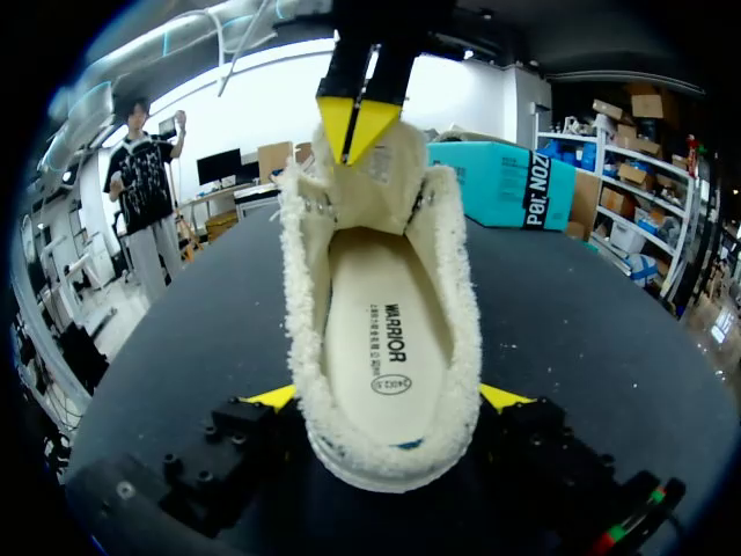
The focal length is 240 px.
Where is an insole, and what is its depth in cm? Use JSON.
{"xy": [387, 336], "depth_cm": 12.0}
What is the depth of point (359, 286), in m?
0.136
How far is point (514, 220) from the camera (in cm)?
37.4
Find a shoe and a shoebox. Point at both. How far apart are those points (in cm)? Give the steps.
Shoe: at (382, 312), depth ~ 13.0 cm
Shoebox: at (513, 185), depth ~ 33.7 cm
Offset in the image plane ~ 28.9 cm
Depth offset = 33.7 - 13.0 = 20.7 cm
Total distance = sqrt(offset in the image plane**2 + depth offset**2) = sqrt(28.9**2 + 20.7**2) = 35.5 cm
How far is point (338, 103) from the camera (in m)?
0.089
